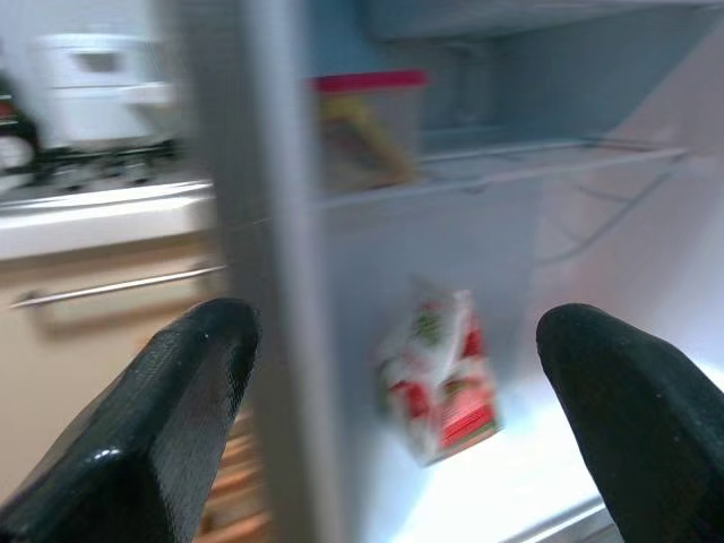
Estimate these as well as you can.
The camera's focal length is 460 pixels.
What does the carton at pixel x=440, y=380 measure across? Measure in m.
0.084m
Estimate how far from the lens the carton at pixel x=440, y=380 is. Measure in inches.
12.6in
